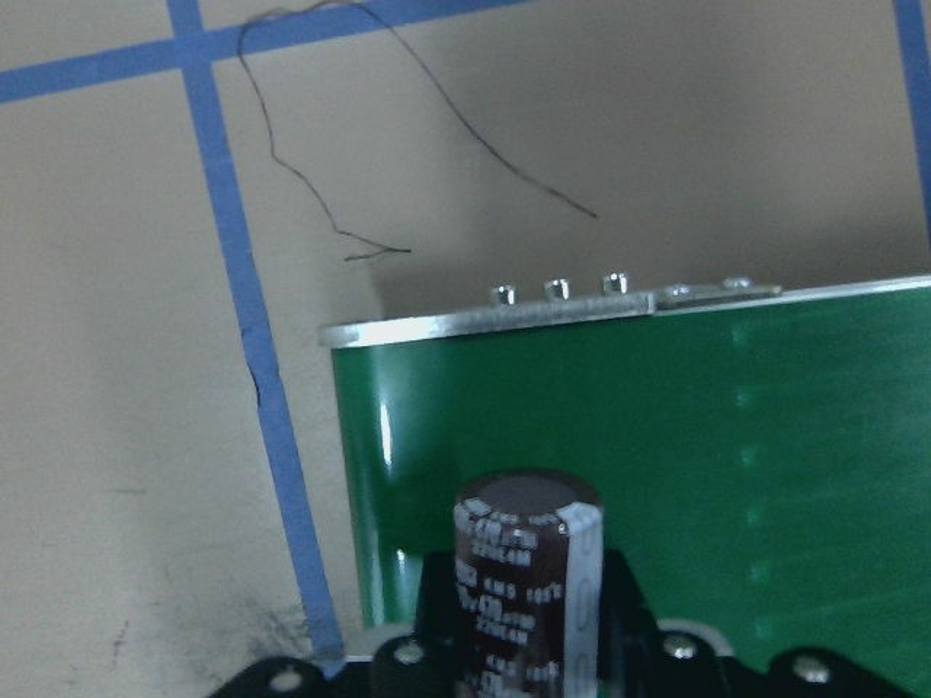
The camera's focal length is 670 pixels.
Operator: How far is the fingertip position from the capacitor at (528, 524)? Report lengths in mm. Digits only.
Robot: 38
